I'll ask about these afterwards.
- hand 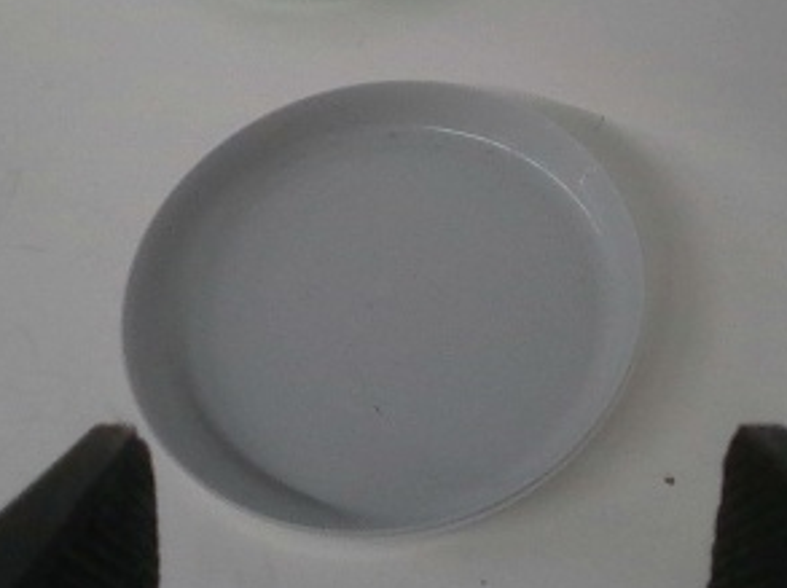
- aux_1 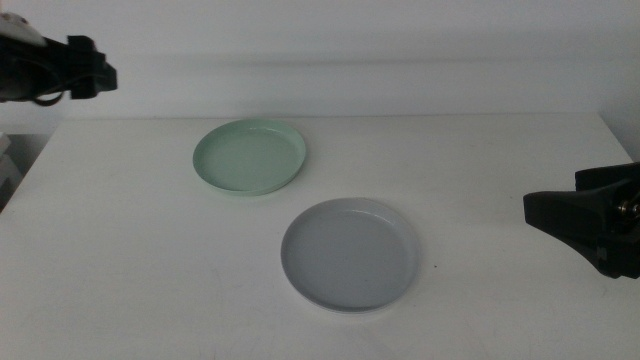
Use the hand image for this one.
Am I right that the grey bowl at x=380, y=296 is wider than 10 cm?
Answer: Yep
